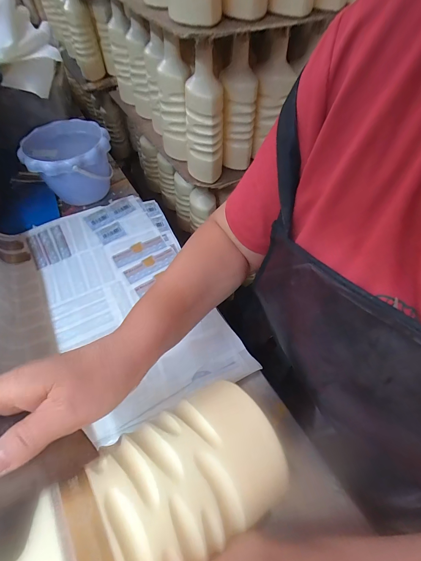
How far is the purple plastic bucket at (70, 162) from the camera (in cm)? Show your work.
Opposite edges: (18, 159), (109, 159)
True size ≈ 17.7 cm
Apparent size = 109 - 18 = 91 px
Focal length ≈ 280 px
Depth = focal length × true size / apparent size = 280 × 17.7 / 91 = 54.5 cm
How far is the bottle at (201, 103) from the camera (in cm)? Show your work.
Opposite edges: (204, 39), (204, 183)
True size ≈ 27.2 cm
Apparent size = 183 - 39 = 144 px
Depth = focal length × true size / apparent size = 280 × 27.2 / 144 = 52.9 cm
